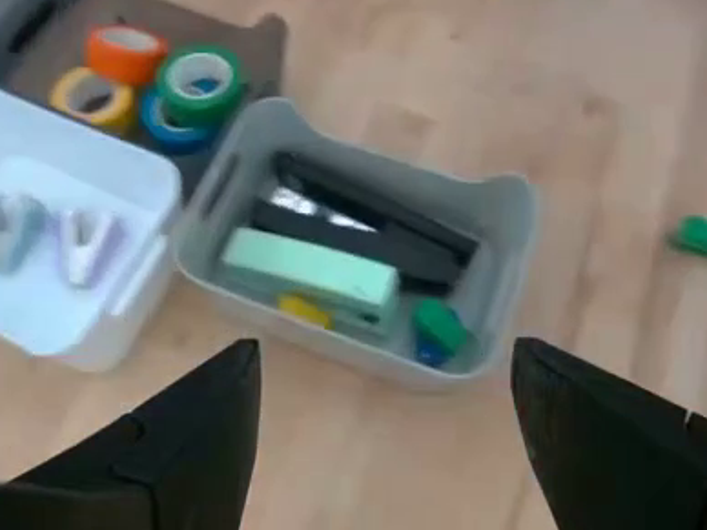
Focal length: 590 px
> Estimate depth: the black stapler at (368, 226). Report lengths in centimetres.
About 41.0 cm
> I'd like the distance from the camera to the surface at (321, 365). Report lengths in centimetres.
About 39.7 cm
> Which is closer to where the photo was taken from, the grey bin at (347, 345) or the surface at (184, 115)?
The grey bin at (347, 345)
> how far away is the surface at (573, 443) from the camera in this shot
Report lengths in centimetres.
About 8.5 cm
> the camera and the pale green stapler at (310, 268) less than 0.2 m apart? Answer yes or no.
No
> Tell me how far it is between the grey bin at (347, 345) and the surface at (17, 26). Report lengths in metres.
About 0.348 m
